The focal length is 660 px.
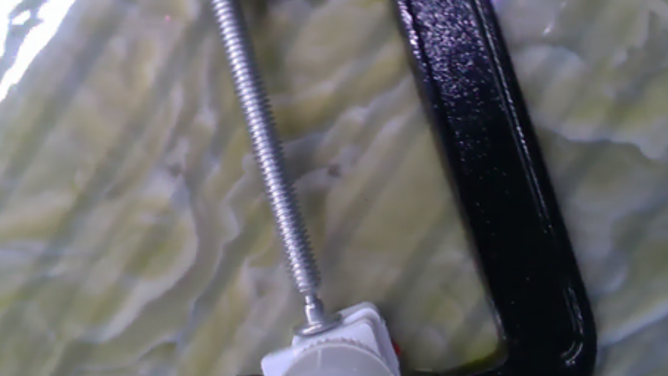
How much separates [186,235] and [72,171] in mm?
66

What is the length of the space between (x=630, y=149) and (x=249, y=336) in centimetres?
21.0

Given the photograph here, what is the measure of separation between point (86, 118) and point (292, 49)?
0.363ft

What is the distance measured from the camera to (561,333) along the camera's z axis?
314mm

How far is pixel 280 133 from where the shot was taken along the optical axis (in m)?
0.337

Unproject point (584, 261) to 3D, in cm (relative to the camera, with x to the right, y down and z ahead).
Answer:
(12.3, 3.6, 32.6)

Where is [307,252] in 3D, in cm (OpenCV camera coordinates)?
(-1.3, 3.1, 31.4)

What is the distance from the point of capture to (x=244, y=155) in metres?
0.337

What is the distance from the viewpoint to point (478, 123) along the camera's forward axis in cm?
31.6

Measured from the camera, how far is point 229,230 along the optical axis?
33.8cm

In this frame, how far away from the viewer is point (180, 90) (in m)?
0.339

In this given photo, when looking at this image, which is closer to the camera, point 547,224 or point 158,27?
point 547,224

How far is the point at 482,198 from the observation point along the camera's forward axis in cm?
31.6

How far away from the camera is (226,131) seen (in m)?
0.338

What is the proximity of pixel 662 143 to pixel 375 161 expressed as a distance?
14.0 cm

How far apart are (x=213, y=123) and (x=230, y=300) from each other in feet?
0.295

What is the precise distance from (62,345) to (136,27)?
0.545ft

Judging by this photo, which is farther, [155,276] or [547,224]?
[155,276]

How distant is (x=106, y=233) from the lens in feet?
1.120

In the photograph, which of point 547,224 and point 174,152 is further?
point 174,152

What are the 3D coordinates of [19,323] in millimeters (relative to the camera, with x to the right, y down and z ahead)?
(-160, 69, 344)
